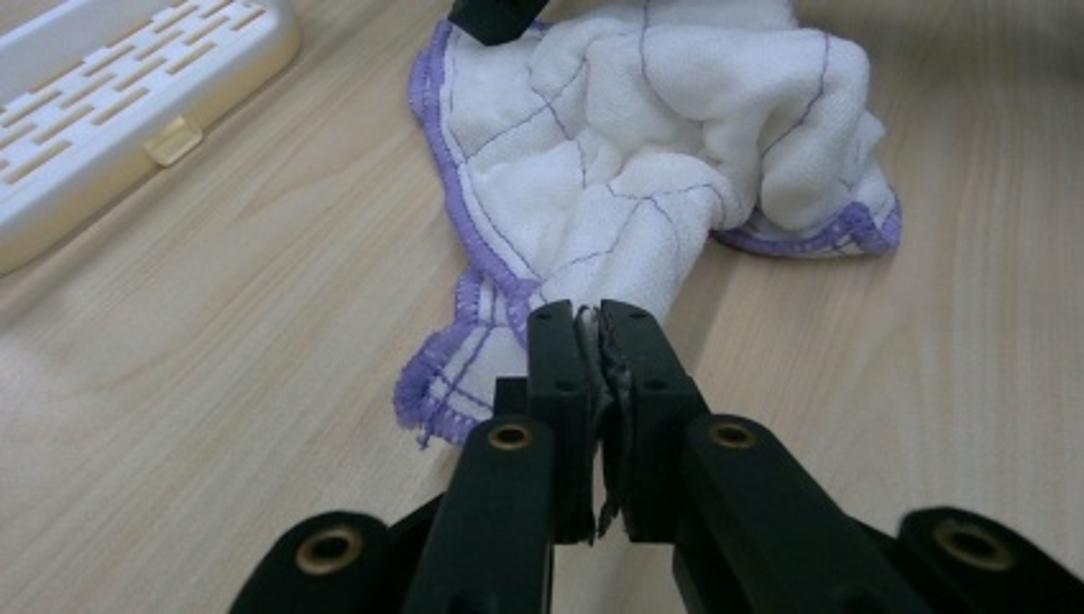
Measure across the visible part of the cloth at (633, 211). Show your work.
Physical size ≈ 13.1 cm
Edge pixels: (459, 231), (889, 182)
Apparent size = √((889 - 459)² + (231 - 182)²) = 433 px
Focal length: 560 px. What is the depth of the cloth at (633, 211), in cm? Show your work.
Distance from the camera = focal length × physical size / apparent size = 560 × 13.1 / 433 = 16.9 cm
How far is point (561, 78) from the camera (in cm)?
18.3
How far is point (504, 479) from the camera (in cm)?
6.1
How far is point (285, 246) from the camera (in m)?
0.173
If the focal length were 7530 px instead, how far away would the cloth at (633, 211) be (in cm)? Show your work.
Distance from the camera = focal length × physical size / apparent size = 7530 × 13.1 / 433 = 227.8 cm
